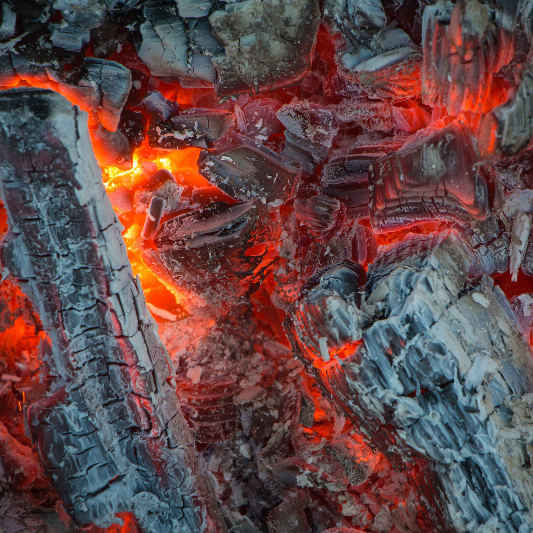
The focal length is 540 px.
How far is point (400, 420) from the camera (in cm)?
22.8
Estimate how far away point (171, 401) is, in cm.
25.6
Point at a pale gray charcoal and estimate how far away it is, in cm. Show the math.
Pixel: (250, 171)
Edge pixels: (199, 158), (297, 184)
Apparent size = √((297 - 199)² + (184 - 158)²) = 101 px
True size ≈ 5.4 cm
Depth = focal length · true size / apparent size = 540 · 5.4 / 101 = 28.9 cm
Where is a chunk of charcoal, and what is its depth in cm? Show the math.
Pixel: (211, 254)
Edge pixels: (164, 282), (270, 218)
Apparent size = √((270 - 164)² + (282 - 218)²) = 124 px
True size ≈ 6.4 cm
Depth = focal length · true size / apparent size = 540 · 6.4 / 124 = 27.9 cm
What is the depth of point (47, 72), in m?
0.259
